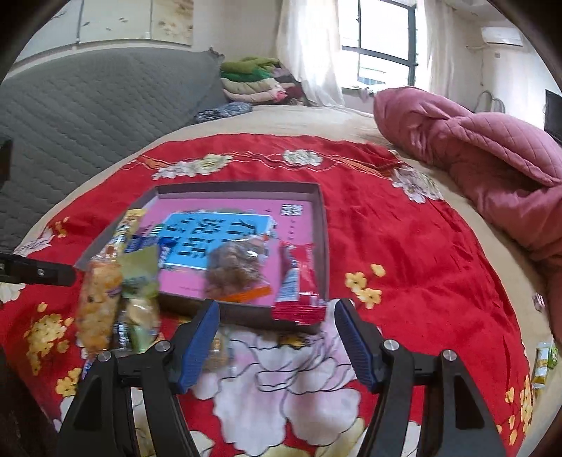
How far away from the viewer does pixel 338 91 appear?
195.2 cm

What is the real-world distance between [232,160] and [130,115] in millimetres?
699

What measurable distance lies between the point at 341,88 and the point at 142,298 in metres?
2.818

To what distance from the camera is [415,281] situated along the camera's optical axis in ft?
0.700

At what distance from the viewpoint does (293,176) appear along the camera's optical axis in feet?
1.301

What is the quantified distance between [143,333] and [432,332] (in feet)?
0.829

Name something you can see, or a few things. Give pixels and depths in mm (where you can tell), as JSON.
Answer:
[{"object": "small wrapped snack", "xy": [218, 351], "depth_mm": 139}, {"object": "red packet", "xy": [299, 281], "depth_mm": 162}, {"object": "green-yellow packet", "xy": [542, 362]}, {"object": "tray", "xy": [323, 225], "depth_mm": 239}, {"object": "pink quilt", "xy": [474, 150]}]

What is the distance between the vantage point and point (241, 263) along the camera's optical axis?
0.594 feet

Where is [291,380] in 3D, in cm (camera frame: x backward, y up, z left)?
(-13.5, -9.7, -0.9)

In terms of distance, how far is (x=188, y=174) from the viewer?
443 millimetres

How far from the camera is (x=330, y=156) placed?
47.5 cm

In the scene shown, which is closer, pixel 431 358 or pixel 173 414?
pixel 173 414

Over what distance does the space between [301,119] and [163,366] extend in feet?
3.668

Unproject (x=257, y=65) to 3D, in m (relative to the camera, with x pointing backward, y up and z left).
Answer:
(-1.375, 1.566, 0.181)

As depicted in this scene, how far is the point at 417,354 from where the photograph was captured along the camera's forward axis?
68mm

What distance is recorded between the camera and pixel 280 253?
24.3cm

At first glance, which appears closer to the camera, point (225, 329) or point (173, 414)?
point (173, 414)
